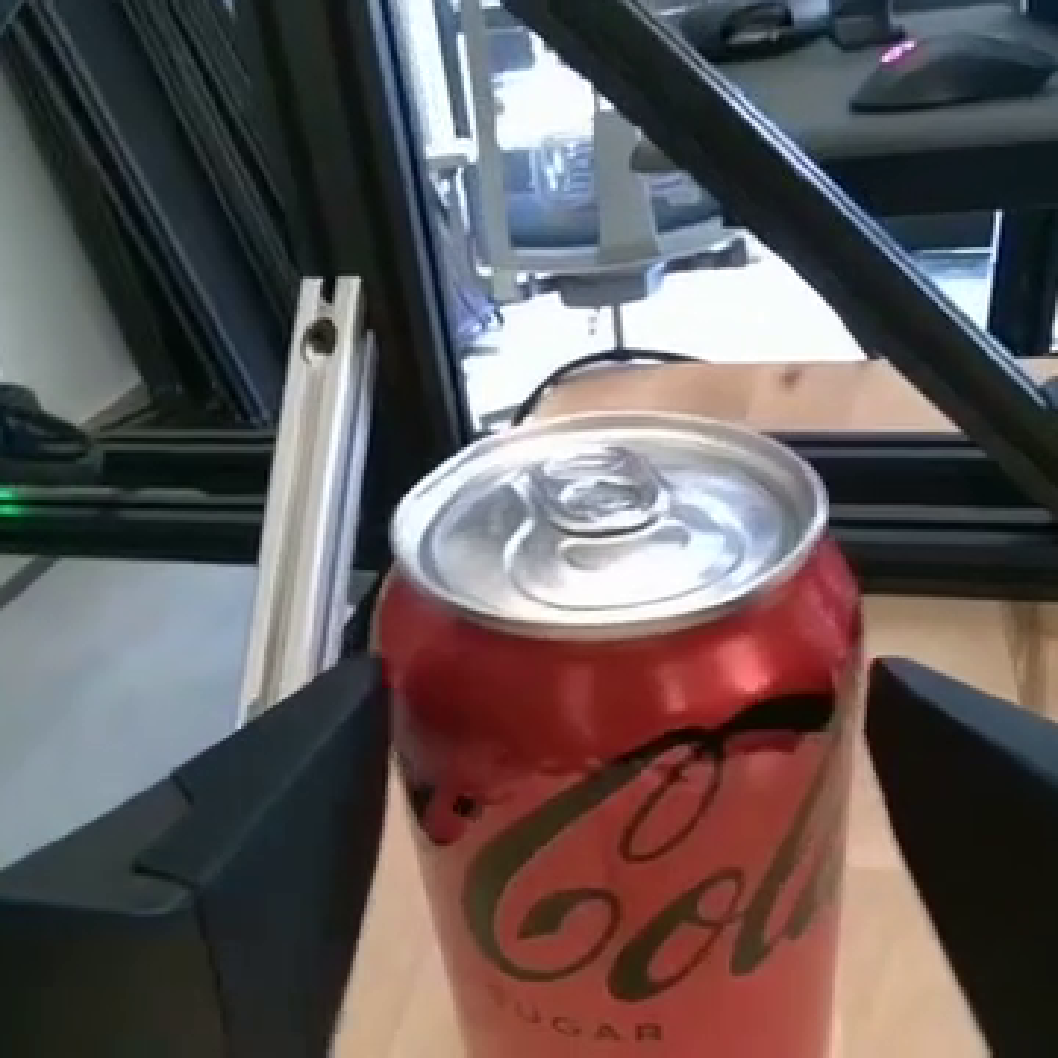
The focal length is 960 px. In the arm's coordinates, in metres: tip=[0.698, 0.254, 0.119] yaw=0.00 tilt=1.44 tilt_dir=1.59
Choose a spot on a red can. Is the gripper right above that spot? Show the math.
Red can: at (621, 603)
Where the gripper would land: (658, 696)
Gap right in the picture ≈ -0.003 m
Gap up in the picture ≈ -0.007 m (measured parallel to the ground, though from here the point appears above the landing spot)
Picture right, in the arm's axes = (cos(yaw), sin(yaw)) = (cos(0.00), sin(0.00)) = (1.000, 0.000)
Picture up, in the arm's axes = (-sin(yaw), cos(yaw)) = (0.000, 1.000)
Move = gap right × picture right + gap up × picture up = -0.003 × (1.000, 0.000) + (-0.007) × (0.000, 1.000) = (-0.003, -0.007) m
Target = tip + move = (0.698, 0.254) + (-0.003, -0.007) = (0.695, 0.247) m
Length of the move = √((-0.003)² + (-0.007)²) = 0.008 m
Lined up (within 0.02 m)? 0.008 < 0.02, so yes
